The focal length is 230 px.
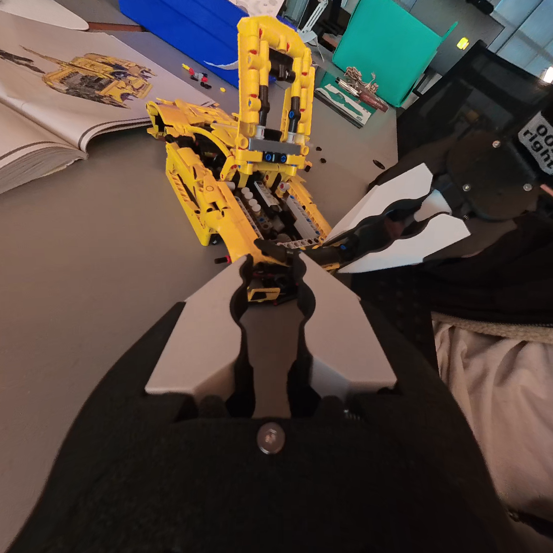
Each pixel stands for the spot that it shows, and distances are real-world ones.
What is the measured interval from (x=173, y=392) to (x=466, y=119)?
1406 mm

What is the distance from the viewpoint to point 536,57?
15.519ft

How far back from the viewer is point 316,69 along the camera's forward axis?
0.87 metres

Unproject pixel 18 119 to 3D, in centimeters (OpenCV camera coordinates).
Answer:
(-20.8, -12.7, 18.7)

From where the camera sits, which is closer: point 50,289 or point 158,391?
point 158,391

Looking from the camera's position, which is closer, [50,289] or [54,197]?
[50,289]

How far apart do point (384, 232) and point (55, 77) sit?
0.37 m

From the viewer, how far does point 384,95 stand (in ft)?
3.64

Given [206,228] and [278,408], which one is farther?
[206,228]

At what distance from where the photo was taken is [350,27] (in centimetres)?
103.0

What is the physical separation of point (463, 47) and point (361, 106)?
6.30 meters

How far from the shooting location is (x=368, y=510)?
1.59 inches

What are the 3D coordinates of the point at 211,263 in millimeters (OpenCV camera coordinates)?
(-58, -12, 205)

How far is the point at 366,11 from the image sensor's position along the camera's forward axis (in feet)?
3.20

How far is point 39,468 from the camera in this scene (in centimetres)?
10.6

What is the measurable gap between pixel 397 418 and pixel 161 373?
6.4cm

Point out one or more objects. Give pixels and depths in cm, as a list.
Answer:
- yellow lego car (209, 191): 18.3 cm
- open instruction book (60, 98): 22.0 cm
- blue bin (185, 32): 41.4 cm
- grey table (90, 269): 16.2 cm
- teal box (386, 51): 101.4 cm

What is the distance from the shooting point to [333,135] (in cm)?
53.1
